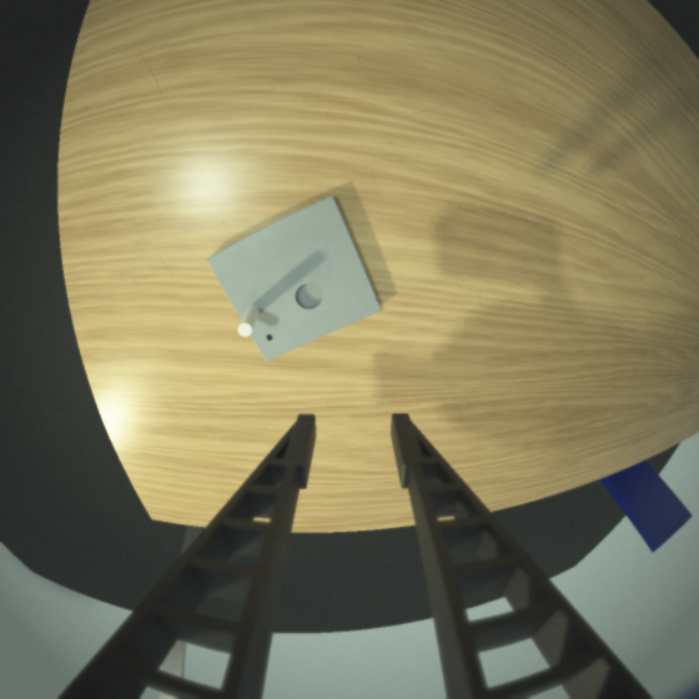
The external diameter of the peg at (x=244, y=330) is 0.7 centimetres.
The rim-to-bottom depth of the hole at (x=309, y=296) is 0.5 centimetres.
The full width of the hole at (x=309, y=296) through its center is 1.6 centimetres.
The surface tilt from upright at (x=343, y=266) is 90°.
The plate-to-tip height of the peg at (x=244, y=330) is 2.9 centimetres.
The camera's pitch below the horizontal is 62°.
